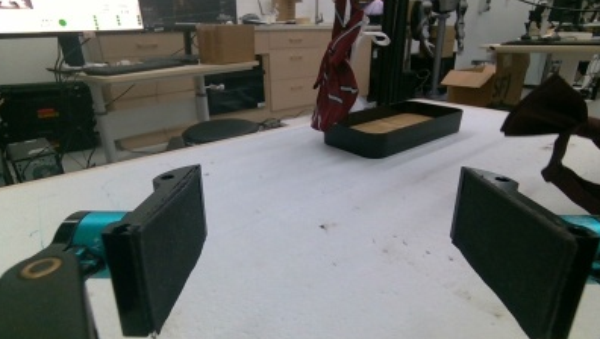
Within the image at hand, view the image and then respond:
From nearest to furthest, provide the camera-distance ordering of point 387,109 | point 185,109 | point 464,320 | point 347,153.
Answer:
point 464,320
point 347,153
point 387,109
point 185,109

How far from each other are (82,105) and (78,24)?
983mm

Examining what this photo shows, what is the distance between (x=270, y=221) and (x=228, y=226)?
0.03m

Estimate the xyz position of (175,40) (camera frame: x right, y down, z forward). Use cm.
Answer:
(-89.0, -92.2, 232.4)

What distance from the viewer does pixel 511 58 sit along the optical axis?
2.08m

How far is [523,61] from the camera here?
2.16 meters

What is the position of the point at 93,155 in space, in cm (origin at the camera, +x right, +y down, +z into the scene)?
(-139.7, -9.7, 219.6)

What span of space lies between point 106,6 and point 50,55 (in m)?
1.33

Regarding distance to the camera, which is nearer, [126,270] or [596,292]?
[126,270]

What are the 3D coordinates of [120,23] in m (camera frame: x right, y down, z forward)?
(-0.821, -0.669, 1.486)

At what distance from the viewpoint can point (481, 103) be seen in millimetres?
2105

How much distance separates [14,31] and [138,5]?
1.656ft

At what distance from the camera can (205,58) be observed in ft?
5.29

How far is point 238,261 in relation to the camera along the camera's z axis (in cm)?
21.2

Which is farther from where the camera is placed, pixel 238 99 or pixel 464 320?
pixel 238 99

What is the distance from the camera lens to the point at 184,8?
1717 millimetres

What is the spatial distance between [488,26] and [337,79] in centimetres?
411.4

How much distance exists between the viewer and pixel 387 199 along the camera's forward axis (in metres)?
0.29

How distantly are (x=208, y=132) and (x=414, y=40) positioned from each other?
2.86 meters

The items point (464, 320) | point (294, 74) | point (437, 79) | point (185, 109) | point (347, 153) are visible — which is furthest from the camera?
point (437, 79)

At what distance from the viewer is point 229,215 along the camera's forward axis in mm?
265

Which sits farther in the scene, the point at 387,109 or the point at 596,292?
the point at 387,109

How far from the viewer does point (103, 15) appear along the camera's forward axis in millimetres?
1424
